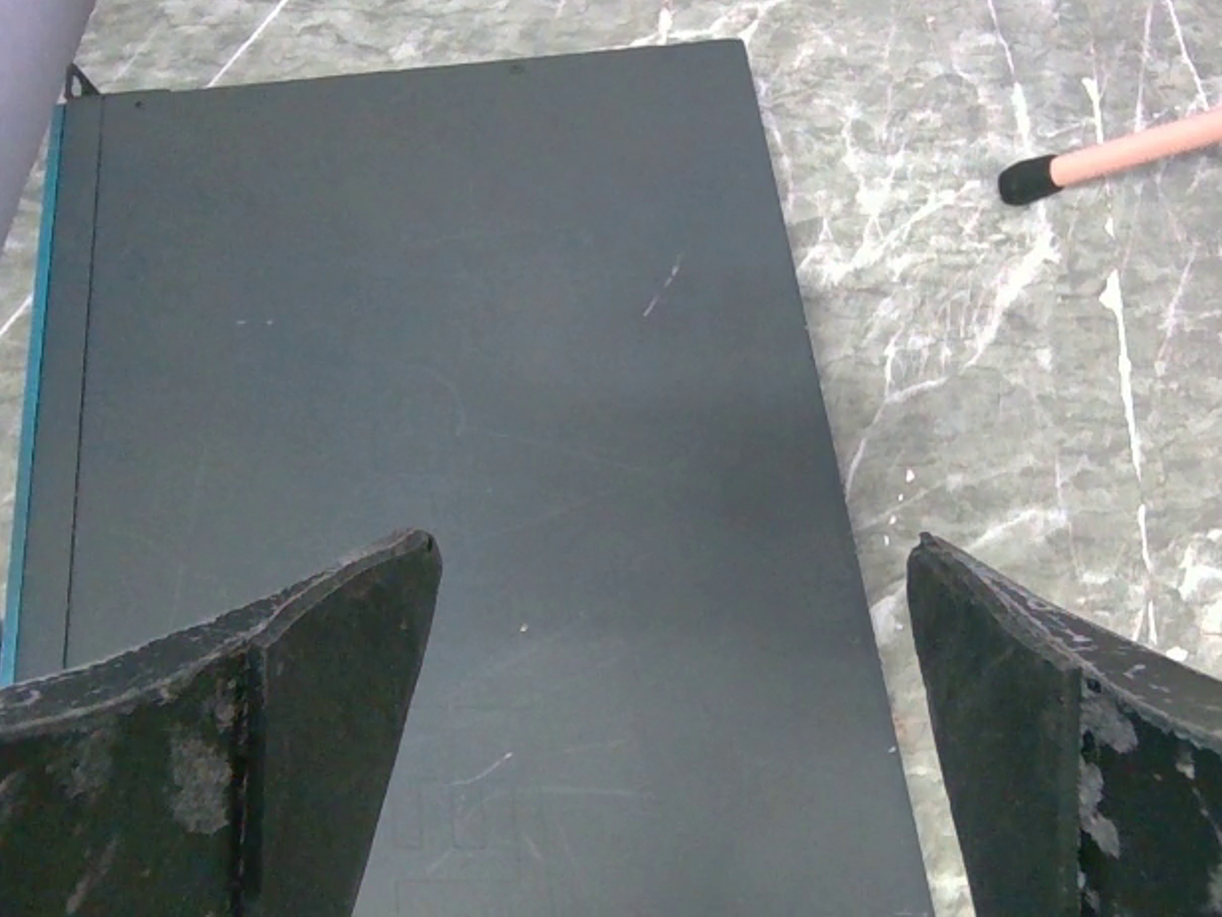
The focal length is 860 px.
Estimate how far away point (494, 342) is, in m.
0.33
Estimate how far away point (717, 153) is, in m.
0.36
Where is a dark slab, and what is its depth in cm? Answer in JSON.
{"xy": [421, 362], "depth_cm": 32.1}
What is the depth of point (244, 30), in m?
0.42
